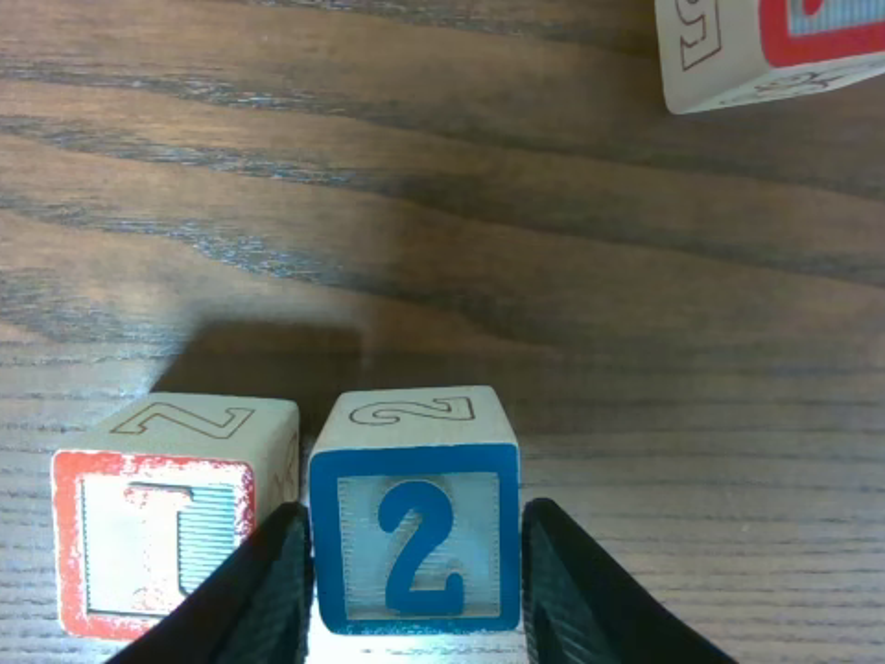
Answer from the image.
[request] A sideways reach starts at the cube located at (753,52) and ends at the block located at (412,463). Which image direction is that, right or left?
[reply] left
[request] If the block located at (412,463) were pushed straight toward the cube located at (753,52), which way would it move from the camera's view, left or right?
[reply] right
